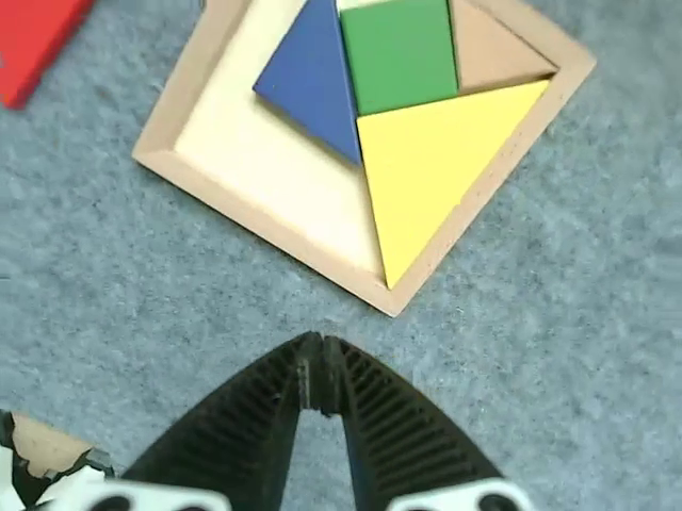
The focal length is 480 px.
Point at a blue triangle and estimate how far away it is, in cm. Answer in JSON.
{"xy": [304, 80], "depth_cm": 16.9}
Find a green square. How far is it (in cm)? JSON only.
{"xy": [399, 39], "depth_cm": 16.3}
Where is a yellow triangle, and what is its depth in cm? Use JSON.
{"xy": [424, 151], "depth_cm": 17.4}
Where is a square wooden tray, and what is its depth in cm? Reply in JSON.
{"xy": [211, 138], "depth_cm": 18.0}
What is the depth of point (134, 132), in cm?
18.4
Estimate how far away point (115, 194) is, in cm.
19.2
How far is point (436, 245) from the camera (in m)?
0.186
